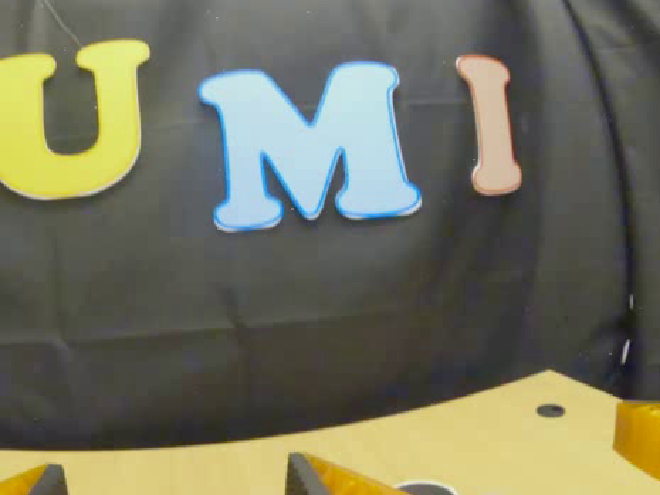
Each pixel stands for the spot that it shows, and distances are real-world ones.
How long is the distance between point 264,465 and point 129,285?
17.64 inches

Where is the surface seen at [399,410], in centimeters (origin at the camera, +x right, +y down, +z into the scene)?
(18.7, 41.8, 100.1)

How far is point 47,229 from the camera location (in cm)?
71.9

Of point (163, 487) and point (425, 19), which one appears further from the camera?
point (425, 19)

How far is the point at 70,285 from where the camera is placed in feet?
2.42

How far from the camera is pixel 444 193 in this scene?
3.176ft

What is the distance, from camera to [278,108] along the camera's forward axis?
86.2 centimetres

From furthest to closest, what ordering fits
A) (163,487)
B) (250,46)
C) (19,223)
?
(250,46)
(19,223)
(163,487)

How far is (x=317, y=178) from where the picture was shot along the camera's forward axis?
0.89 metres

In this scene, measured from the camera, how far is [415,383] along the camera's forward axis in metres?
1.01

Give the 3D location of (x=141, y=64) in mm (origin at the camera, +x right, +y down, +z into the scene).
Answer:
(-347, -424, 784)

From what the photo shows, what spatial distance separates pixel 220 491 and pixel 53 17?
3.438 ft

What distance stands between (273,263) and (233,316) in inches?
5.58

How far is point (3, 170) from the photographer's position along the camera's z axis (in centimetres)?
68.2

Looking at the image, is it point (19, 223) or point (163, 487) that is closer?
point (163, 487)

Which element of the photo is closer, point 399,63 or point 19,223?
point 19,223

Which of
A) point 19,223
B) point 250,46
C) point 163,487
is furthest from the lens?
point 250,46

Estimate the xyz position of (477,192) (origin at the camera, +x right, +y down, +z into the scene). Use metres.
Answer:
(0.345, -0.138, 0.996)

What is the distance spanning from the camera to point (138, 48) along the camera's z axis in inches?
30.66

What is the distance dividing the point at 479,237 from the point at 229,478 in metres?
0.76

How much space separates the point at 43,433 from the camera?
715 millimetres

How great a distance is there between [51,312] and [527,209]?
1100 millimetres

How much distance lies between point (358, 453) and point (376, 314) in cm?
36.5
